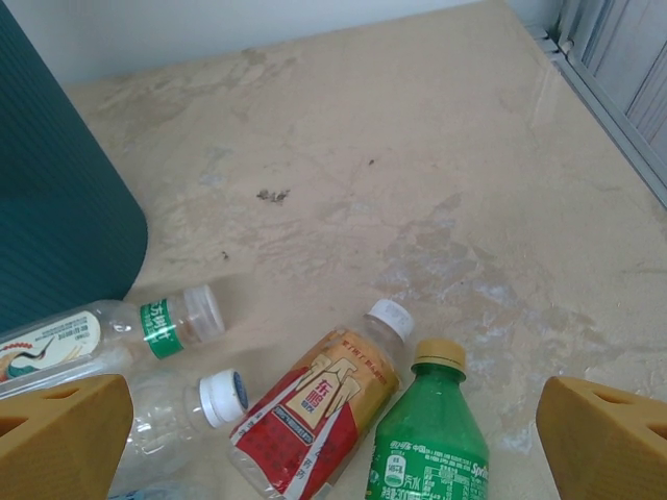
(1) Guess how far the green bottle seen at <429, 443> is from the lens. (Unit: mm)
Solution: ~203 millimeters.
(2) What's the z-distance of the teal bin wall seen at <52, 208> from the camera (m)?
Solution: ~0.266 meters.
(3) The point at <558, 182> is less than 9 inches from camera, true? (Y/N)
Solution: N.
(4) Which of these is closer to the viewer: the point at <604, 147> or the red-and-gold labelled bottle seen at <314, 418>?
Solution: The red-and-gold labelled bottle seen at <314, 418>.
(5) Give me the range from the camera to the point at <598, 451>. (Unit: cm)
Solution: ~7.4 centimeters.
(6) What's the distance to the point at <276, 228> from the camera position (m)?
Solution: ~0.368 meters.
